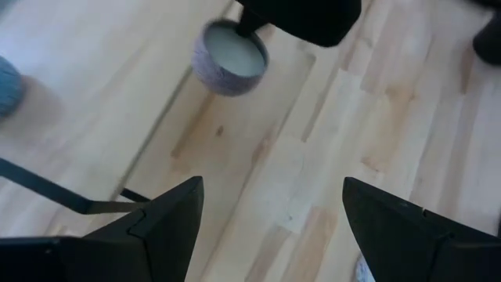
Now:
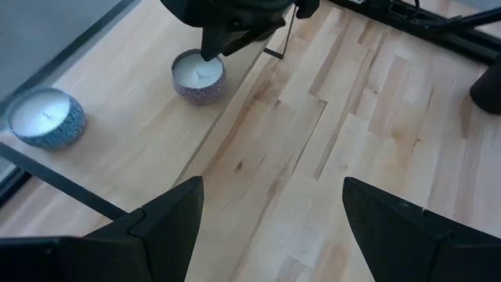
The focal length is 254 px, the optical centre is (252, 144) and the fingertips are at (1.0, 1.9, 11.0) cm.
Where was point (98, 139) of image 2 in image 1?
[41, 107]
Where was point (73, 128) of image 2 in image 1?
[4, 94]
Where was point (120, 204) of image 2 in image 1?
[71, 186]
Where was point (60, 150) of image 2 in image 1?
out of view
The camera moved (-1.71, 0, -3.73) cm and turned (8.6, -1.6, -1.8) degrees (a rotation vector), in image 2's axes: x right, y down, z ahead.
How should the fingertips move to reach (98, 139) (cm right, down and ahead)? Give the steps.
Match in image 1: (41, 107)
Lens distortion: small
Corrected for the turn = (41, 107) rotated by (-8.6, 1.6, 1.8) degrees = (56, 140)
Shift in x = 56 - 98 = -42 px
Pixels from centre = 56 - 252 = -196 px
Depth = (focal length × move right - pixels from centre × move ahead) / shift = (254 × (-1.71) - (-196) × (-3.73)) / (-42) = (-434.34 - 731.08) / (-42) = -1165.42 / (-42) = 27.7 cm
Right of the camera ≈ -17.0 cm
Down from the camera ≈ -0.6 cm
From the fingertips = (right, down, depth) - fingertips = (-17.0, -0.6, 27.7) - (1.0, 1.9, 11.0) = (-18.0, -2.5, 16.7) cm
If I closed now, would that point be between the fingertips? no
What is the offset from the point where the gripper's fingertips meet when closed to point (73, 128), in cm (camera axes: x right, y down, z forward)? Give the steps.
Match in image 1: (4, 94)
Lens distortion: small
Corrected for the turn = (4, 94) rotated by (-8.6, 1.6, 1.8) degrees = (23, 126)
Shift in x = 23 - 73 = -50 px
Pixels from centre = 23 - 252 = -229 px
Depth = (focal length × move right - pixels from centre × move ahead) / shift = (254 × (-1.71) - (-229) × (-3.73)) / (-50) = (-434.34 - 854.17) / (-50) = -1288.51 / (-50) = 25.8 cm
Right of the camera ≈ -18.4 cm
Down from the camera ≈ -1.7 cm
From the fingertips = (right, down, depth) - fingertips = (-18.4, -1.7, 25.8) - (1.0, 1.9, 11.0) = (-19.4, -3.6, 14.8) cm
If I closed now, would that point be between the fingertips? no
